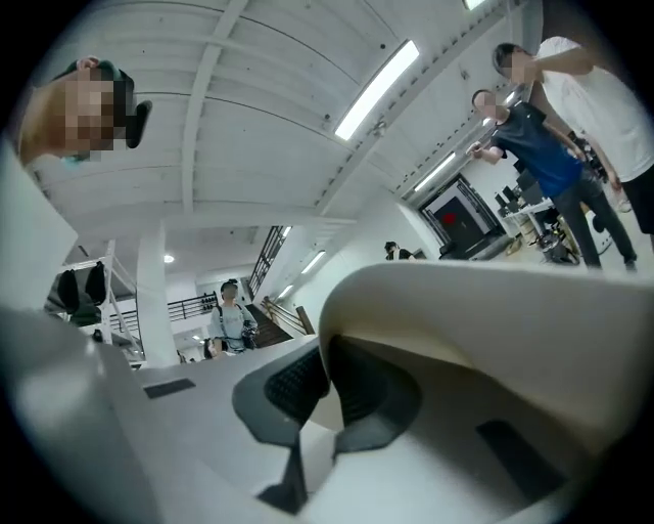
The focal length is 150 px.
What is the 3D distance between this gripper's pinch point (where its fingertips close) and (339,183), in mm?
2591

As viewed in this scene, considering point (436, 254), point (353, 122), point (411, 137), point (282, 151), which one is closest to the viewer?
point (353, 122)

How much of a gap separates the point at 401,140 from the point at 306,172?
1.784 meters

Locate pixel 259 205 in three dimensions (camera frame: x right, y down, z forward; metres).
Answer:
(-1.075, -0.825, 2.100)

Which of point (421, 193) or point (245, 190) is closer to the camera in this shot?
point (245, 190)

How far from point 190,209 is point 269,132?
123.9 cm

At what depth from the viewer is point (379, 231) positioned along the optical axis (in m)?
3.388

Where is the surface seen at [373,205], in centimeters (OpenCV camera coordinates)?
(97.0, -129.0, 340.9)

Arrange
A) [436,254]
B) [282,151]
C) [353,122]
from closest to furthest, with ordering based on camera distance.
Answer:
[353,122]
[282,151]
[436,254]

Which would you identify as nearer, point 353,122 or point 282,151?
point 353,122

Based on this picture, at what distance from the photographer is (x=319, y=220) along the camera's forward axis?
286.0 centimetres

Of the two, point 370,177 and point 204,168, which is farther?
point 370,177

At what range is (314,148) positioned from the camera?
1.750 metres

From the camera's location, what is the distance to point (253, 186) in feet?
6.010

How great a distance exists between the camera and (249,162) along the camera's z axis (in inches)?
59.58

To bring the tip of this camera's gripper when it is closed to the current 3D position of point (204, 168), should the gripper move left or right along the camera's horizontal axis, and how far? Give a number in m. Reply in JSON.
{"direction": "left", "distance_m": 1.384}

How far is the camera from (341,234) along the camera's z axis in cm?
415.9

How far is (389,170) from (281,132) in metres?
2.283

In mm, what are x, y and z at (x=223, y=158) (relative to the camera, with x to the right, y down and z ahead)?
(-1176, -1116, 1297)

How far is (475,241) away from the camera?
441.1 centimetres

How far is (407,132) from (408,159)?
2.373ft

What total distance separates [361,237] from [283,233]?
2.156 metres

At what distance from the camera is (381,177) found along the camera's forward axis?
2.904 meters

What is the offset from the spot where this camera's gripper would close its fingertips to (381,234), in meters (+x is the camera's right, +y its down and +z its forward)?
(1.133, -0.637, 3.258)

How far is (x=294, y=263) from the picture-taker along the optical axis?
4483mm

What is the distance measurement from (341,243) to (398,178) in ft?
7.039
